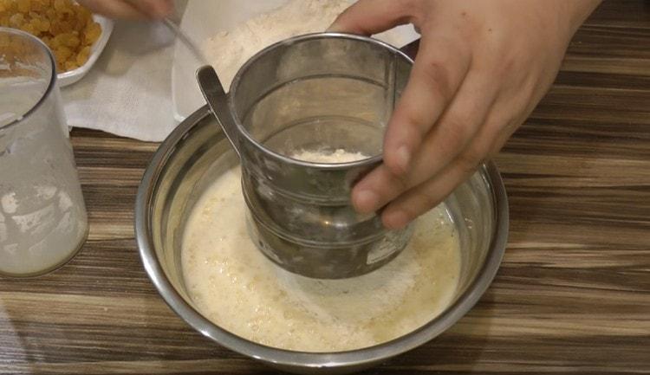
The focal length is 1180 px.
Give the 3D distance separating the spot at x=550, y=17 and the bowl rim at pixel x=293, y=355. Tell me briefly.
~11.3 in
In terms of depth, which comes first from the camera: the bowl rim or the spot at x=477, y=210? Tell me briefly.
Going with the bowl rim.
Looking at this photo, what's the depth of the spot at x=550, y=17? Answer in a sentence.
I'd say 31.6 in.
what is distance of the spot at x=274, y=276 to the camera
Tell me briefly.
Estimated at 33.6 in.
